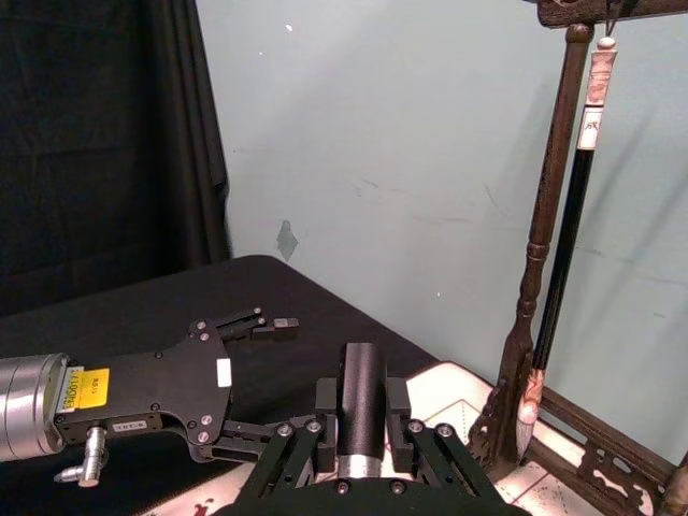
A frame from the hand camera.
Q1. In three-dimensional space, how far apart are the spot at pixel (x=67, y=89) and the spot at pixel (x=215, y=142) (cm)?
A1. They're about 25.3 cm apart.

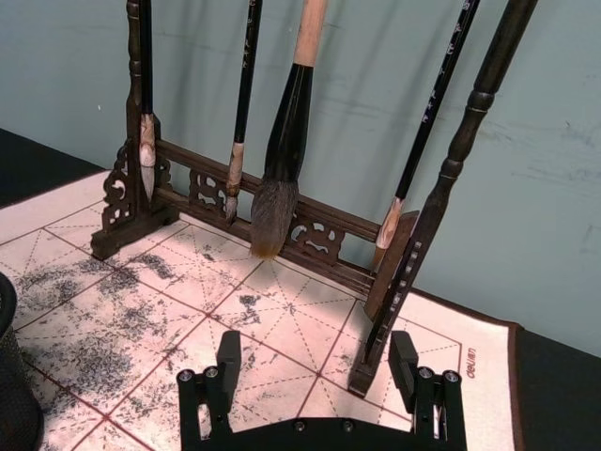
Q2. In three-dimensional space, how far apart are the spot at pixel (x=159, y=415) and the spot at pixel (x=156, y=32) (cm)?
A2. They're about 36.0 cm apart.

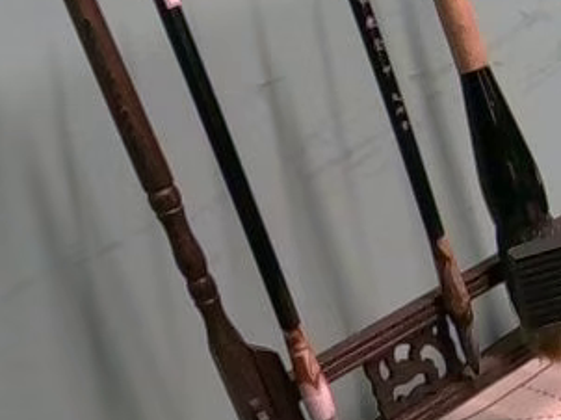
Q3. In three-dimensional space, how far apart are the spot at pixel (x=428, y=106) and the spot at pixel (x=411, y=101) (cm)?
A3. They're about 1.3 cm apart.

